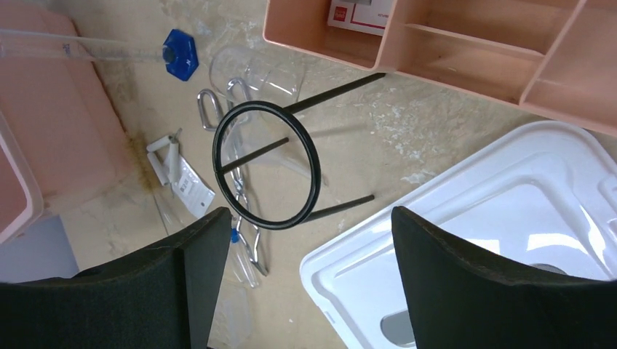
**Question:** If the gripper is at the image centre, which way, left or right, must it move in the image to get away from the peach organizer at column 523, row 52? Return JSON.
**Answer:** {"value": "left"}

**Question:** Pushing the peach organizer at column 523, row 52 from its left side in the image, would it travel toward the middle or the edge of the photo? Return JSON.
**Answer:** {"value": "the edge"}

